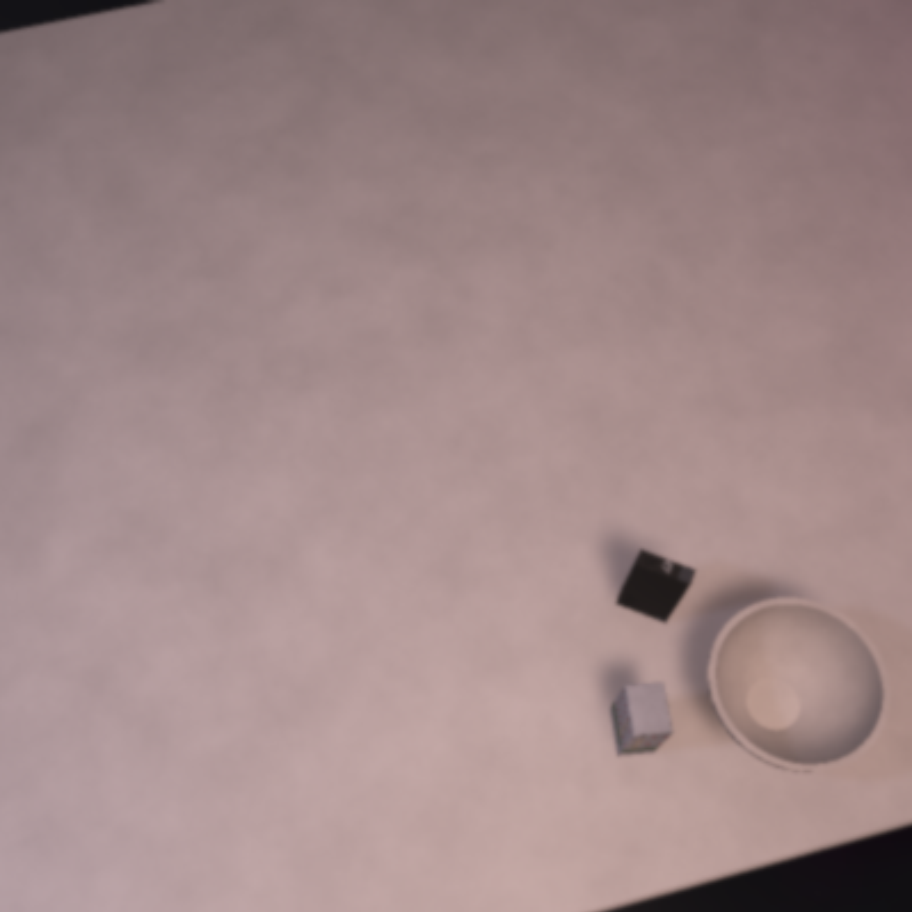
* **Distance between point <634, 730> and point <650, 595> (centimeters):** 10.0
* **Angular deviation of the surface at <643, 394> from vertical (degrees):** 90
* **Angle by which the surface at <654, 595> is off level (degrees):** 90
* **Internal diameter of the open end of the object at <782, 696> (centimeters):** 10.3
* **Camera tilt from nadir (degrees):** 27
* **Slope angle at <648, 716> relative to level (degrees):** 0
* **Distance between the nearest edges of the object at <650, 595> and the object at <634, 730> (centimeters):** 6.0
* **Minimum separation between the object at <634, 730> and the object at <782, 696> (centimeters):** 2.9
